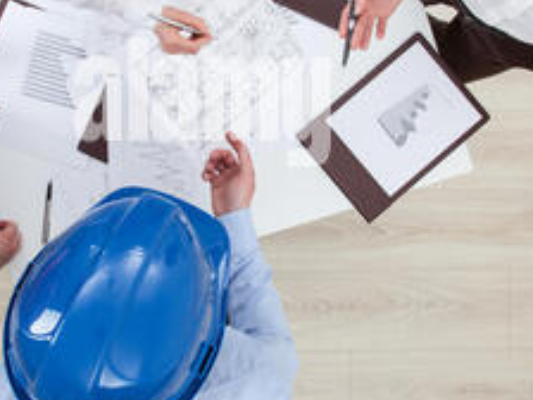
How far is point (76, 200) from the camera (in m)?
1.33
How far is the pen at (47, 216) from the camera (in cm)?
133.1
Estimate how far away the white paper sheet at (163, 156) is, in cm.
132.0
